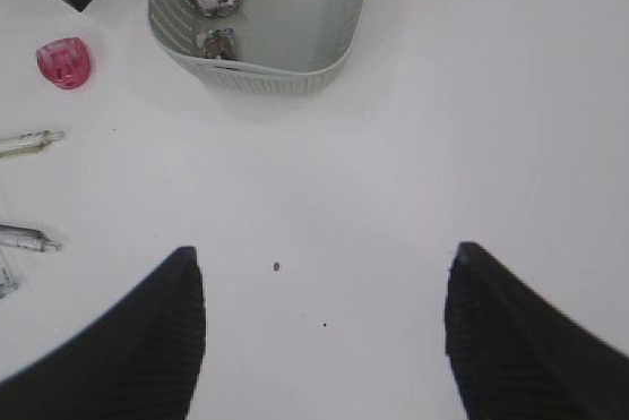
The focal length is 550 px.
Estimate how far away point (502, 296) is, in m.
0.093
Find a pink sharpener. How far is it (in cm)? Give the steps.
Position in the image: (66, 66)
Opposite edges: (57, 40), (73, 89)
Apparent size = sqrt((73 - 57)**2 + (89 - 40)**2) = 52 px
Physical size ~ 4.2 cm
Distance from the camera = focal length * physical size / apparent size = 550 * 4.2 / 52 = 44.4 cm
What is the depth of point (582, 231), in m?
0.453
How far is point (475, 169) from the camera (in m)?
0.462
